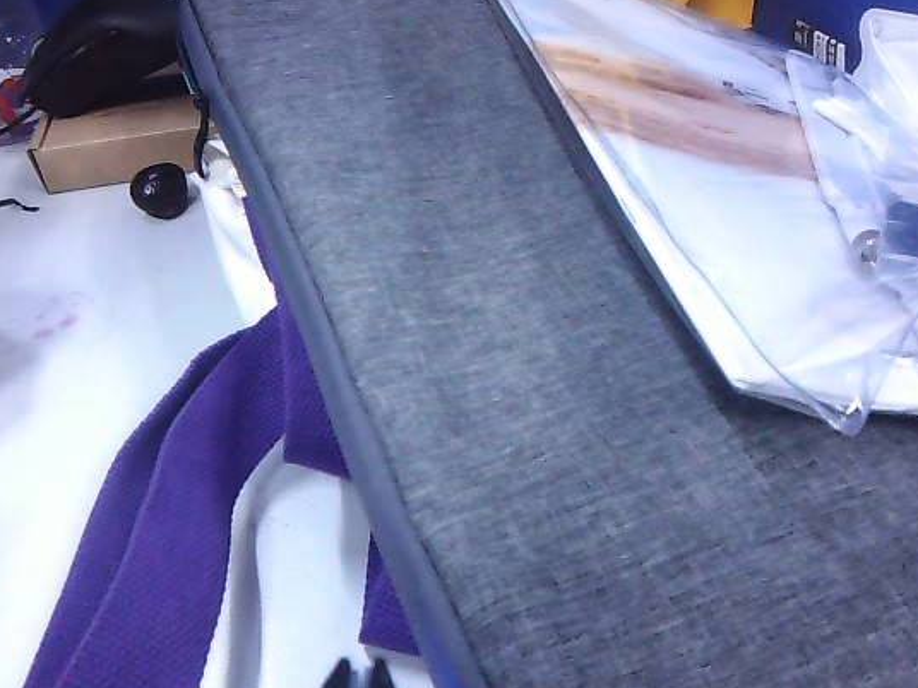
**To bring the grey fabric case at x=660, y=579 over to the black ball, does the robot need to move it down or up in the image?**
up

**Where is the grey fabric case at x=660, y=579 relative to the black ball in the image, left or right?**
right

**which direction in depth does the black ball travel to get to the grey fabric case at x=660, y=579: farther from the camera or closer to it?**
closer

